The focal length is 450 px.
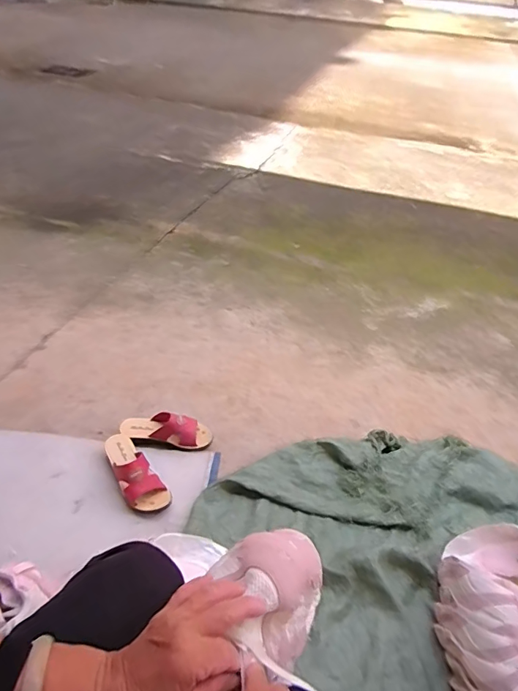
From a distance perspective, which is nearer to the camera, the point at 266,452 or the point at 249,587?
the point at 249,587

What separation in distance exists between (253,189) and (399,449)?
198.6 centimetres

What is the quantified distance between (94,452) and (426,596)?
808mm

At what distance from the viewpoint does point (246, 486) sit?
1053 millimetres

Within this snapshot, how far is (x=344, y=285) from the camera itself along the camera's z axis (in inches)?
73.79

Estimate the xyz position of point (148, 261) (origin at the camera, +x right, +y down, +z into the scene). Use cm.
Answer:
(-46.6, -35.3, 188.7)

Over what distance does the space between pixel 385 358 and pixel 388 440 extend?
40.0 centimetres

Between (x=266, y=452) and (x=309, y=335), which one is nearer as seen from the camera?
(x=266, y=452)

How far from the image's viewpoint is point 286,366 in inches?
56.57

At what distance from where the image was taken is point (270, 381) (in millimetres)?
1373

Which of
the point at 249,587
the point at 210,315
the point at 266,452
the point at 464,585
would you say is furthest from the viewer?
the point at 210,315

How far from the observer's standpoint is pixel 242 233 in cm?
215.6

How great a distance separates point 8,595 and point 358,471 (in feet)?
2.493

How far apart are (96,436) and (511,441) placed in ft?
3.777

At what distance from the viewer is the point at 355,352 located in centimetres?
151.8

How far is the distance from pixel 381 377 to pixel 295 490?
54.1cm

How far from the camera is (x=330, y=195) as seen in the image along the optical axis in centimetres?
260.6

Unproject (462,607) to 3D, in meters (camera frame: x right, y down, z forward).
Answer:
(0.371, 0.476, 0.816)

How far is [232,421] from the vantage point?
4.069 feet

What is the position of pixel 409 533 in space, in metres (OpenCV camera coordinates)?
(0.348, 0.436, 1.039)

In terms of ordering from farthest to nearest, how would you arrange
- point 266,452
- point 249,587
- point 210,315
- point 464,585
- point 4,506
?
point 210,315 > point 266,452 > point 4,506 > point 464,585 > point 249,587

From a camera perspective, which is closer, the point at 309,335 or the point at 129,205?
the point at 309,335

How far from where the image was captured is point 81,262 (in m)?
1.806
